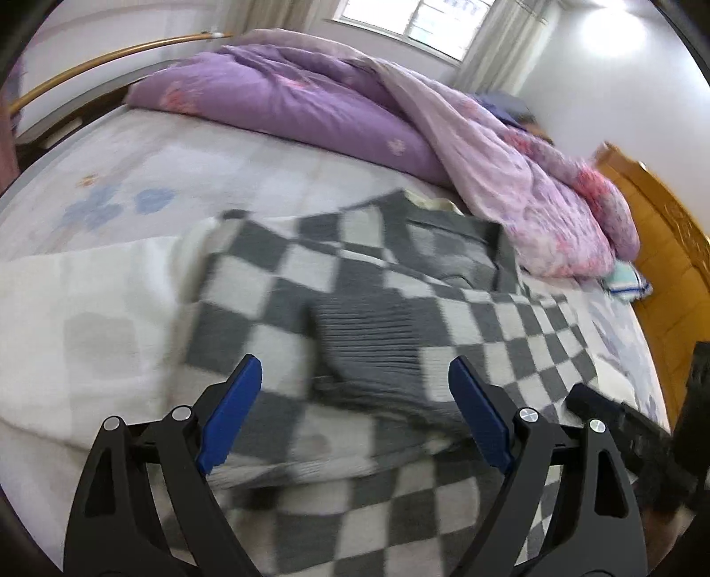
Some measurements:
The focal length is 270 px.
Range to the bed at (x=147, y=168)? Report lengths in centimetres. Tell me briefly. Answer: The distance between the lens and the bed at (x=147, y=168) is 30.0 cm.
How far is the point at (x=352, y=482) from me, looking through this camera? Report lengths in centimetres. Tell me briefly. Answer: From where the picture was taken, the point at (x=352, y=482) is about 13.5 cm away.
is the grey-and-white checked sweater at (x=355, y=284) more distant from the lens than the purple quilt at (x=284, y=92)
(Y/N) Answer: N
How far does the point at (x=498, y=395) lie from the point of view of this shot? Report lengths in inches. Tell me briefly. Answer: Relative to the camera, the point at (x=498, y=395) sits at a depth of 3.2 in.
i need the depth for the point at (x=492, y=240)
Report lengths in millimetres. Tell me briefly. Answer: The point at (x=492, y=240) lies at roughly 366 mm from the camera.
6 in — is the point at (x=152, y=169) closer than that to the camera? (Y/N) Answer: N
